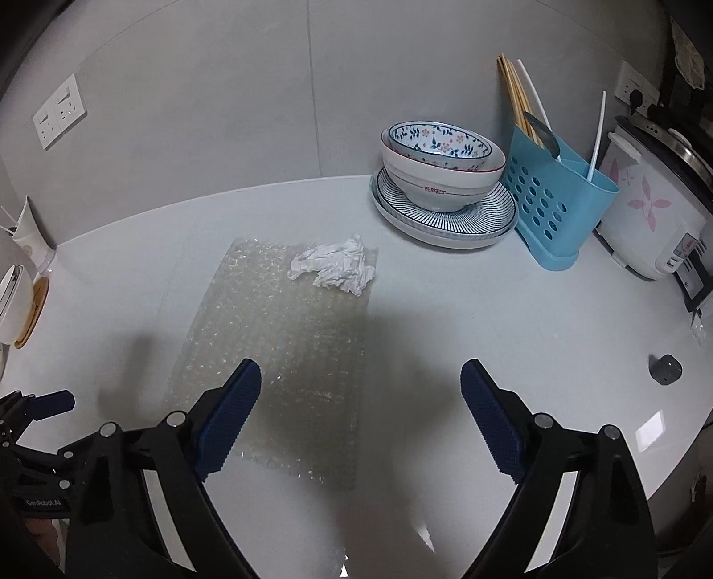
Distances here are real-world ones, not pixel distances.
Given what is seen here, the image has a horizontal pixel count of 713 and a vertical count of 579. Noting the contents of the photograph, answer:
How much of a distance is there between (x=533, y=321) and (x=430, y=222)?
6.20 inches

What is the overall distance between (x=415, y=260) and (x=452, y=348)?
107mm

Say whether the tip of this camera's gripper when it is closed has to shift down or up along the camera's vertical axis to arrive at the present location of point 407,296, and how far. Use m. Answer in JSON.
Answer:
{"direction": "up", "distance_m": 0.030}

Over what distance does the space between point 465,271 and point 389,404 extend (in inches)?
6.50

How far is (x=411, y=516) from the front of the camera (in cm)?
15.1

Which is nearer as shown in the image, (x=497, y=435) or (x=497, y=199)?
(x=497, y=435)

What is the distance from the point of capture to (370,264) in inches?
11.47

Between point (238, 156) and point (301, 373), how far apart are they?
0.320 m

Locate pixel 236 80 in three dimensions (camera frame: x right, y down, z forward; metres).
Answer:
(-0.161, -0.267, 0.246)

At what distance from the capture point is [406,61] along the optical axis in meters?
0.253

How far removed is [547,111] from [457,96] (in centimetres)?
16.6

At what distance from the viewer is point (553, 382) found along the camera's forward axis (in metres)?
0.208

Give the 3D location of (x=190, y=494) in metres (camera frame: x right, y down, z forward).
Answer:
(-0.038, 0.045, 0.039)

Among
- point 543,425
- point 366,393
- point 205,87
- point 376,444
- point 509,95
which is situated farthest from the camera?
point 509,95

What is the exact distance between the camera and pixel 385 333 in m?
0.244

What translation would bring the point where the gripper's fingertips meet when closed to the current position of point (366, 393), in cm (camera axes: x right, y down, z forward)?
(0.1, 4.7, 8.2)

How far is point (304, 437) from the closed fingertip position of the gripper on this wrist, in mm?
109

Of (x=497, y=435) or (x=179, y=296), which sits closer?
(x=497, y=435)

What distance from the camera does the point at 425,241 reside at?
29.1cm

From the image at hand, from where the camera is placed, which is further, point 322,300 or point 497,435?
point 322,300

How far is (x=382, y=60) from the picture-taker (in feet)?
0.825

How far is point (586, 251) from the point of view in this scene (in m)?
0.316

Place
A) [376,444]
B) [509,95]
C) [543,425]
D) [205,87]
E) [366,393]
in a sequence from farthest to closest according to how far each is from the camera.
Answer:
[509,95], [205,87], [366,393], [376,444], [543,425]

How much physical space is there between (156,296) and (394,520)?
342mm

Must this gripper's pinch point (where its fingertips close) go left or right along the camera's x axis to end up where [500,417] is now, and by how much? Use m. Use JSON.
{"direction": "right", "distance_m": 0.043}

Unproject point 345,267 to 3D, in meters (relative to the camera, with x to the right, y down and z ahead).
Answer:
(-0.015, -0.021, 0.242)

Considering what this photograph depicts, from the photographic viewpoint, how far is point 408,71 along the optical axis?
0.867 feet
